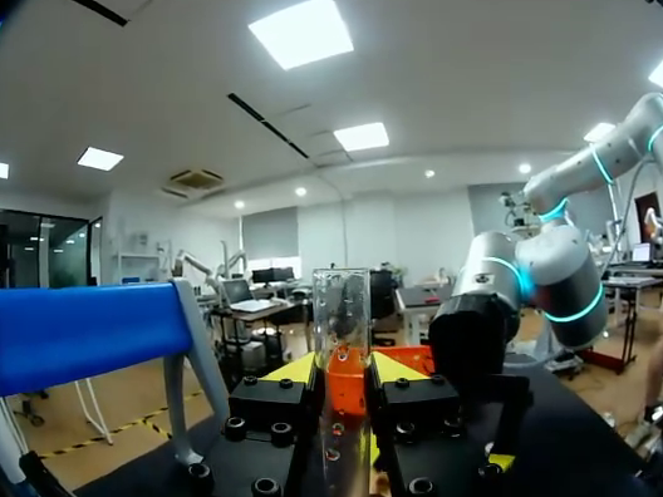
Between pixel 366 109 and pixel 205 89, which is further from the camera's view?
pixel 366 109

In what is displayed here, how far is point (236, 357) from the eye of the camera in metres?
1.963

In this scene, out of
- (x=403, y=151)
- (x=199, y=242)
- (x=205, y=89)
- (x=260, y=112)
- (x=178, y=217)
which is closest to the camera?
(x=205, y=89)

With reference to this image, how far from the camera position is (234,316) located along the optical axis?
1.801 m

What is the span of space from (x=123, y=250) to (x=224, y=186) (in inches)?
84.35

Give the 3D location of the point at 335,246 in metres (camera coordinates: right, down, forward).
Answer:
(0.092, -0.038, 5.543)

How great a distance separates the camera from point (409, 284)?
494.2 centimetres

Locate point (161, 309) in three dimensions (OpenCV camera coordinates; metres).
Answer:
(-0.160, 0.056, 0.209)

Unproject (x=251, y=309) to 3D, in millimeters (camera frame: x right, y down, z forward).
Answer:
(-634, 479, 2016)

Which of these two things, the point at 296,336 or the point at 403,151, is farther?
the point at 296,336

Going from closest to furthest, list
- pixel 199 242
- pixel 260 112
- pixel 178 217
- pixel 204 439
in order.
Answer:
1. pixel 204 439
2. pixel 260 112
3. pixel 178 217
4. pixel 199 242

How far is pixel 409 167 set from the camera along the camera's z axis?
3922mm

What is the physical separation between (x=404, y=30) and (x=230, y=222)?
5753mm

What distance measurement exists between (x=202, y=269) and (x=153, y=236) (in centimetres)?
254.5

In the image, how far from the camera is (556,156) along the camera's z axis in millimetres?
2947

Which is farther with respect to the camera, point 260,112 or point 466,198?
point 466,198

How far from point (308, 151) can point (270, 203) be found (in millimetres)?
2303

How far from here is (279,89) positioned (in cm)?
205.4

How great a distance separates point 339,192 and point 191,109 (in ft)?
11.183

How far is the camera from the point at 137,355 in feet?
0.539

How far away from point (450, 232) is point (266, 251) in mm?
4022

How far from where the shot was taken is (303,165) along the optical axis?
388.5 centimetres

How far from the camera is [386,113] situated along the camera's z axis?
100.67 inches
